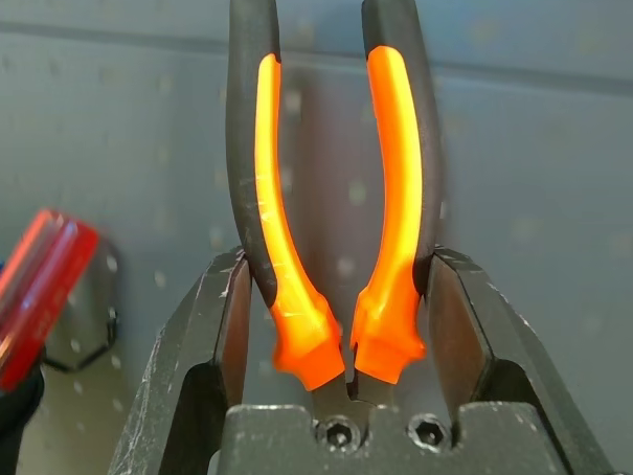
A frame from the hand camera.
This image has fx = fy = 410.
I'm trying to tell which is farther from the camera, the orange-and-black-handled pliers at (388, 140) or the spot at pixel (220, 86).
The spot at pixel (220, 86)
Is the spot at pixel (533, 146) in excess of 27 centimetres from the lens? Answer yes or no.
No
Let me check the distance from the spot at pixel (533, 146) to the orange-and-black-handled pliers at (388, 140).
4.0 centimetres
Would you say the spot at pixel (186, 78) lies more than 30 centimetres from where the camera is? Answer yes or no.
No
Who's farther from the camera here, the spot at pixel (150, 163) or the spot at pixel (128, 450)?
The spot at pixel (150, 163)
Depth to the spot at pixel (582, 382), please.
12.9 centimetres
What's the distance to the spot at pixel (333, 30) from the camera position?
12.9 centimetres
